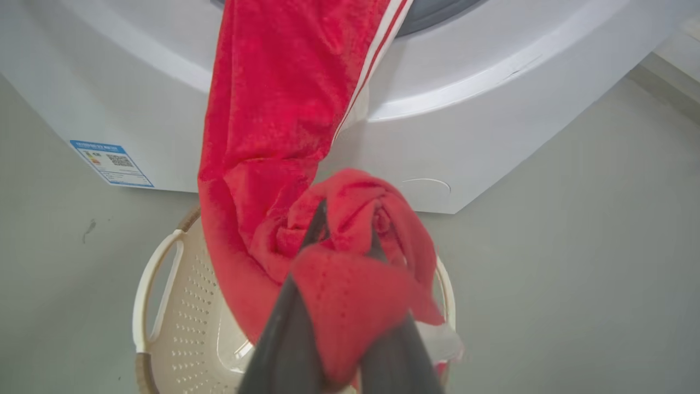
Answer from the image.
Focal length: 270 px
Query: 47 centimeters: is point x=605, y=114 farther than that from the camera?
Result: yep
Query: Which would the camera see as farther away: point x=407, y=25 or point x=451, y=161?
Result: point x=451, y=161
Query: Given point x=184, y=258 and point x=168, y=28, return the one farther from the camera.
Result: point x=184, y=258
